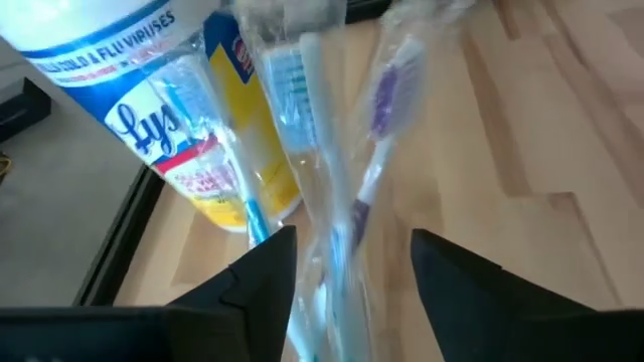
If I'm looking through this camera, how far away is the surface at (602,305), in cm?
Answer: about 16.8 cm
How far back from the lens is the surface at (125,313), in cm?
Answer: about 3.5 cm
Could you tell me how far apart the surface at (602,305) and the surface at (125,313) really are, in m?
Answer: about 0.219 m
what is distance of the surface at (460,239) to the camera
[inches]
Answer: about 8.3 in
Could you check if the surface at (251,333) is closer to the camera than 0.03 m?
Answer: no
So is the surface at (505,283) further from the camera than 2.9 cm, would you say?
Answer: yes
